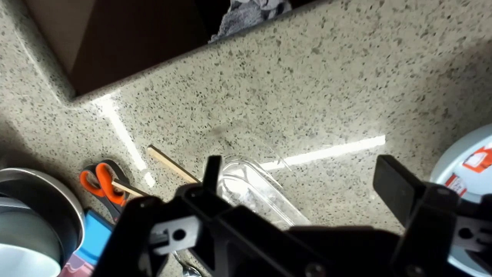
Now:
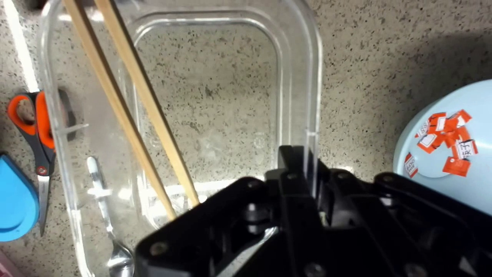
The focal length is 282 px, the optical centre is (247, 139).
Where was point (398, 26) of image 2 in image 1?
[420, 43]
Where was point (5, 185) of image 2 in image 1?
[96, 231]
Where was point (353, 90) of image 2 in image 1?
[375, 119]
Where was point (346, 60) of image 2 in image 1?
[362, 92]
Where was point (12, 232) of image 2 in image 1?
hidden
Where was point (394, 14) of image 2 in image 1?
[413, 30]
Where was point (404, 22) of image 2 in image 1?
[427, 37]
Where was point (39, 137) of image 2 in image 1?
[107, 196]
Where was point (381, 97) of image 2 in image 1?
[409, 122]
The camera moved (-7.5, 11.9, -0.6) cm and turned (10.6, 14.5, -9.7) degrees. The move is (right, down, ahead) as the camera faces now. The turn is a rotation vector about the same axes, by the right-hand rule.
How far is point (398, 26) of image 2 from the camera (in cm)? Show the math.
In image 1: (420, 43)
Lens distortion: small
Without the rotation = (420, 43) rotated by (-10.6, -14.5, 9.7) degrees = (337, 126)
Disparity in y = 126 - 26 = 100 px
Pixels from centre = 126 - 139 = -13 px
Depth = (focal length · move down - pixels from centre · move ahead) / disparity = (282 · 11.9 - (-13) · (-0.6)) / 100 = (3355.8 - 7.8) / 100 = 3348 / 100 = 33.5 cm
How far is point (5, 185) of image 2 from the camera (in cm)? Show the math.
In image 1: (96, 231)
Lens distortion: small
Without the rotation = (96, 231) rotated by (-10.6, -14.5, 9.7) degrees = (-57, 278)
Disparity in y = 278 - 185 = 93 px
Pixels from centre = 278 - 139 = 139 px
Depth = (focal length · move down - pixels from centre · move ahead) / disparity = (282 · 11.9 - 139 · (-0.6)) / 93 = (3355.8 - (-83.4)) / 93 = 3439.2 / 93 = 37.0 cm
